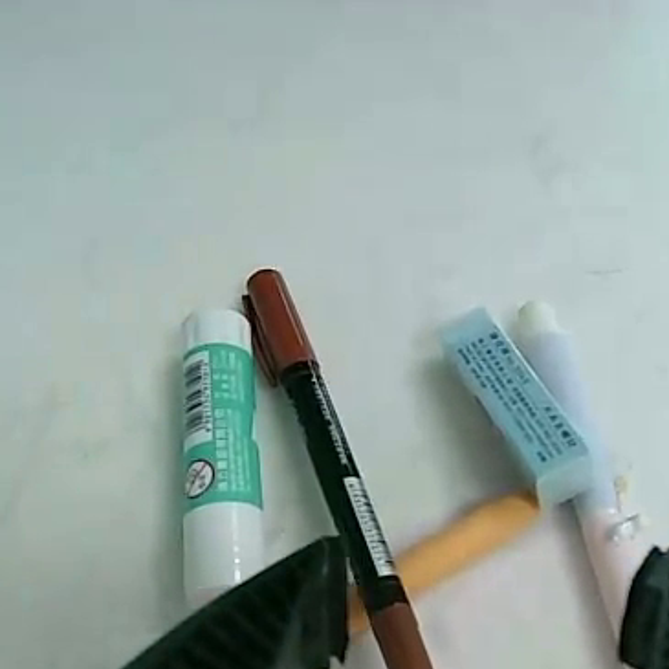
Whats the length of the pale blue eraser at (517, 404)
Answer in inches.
2.2 inches

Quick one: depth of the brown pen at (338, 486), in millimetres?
193 millimetres

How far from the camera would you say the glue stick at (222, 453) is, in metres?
0.196 metres

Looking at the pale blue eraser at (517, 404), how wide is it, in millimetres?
15 millimetres

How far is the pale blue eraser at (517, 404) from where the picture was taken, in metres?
0.199 metres

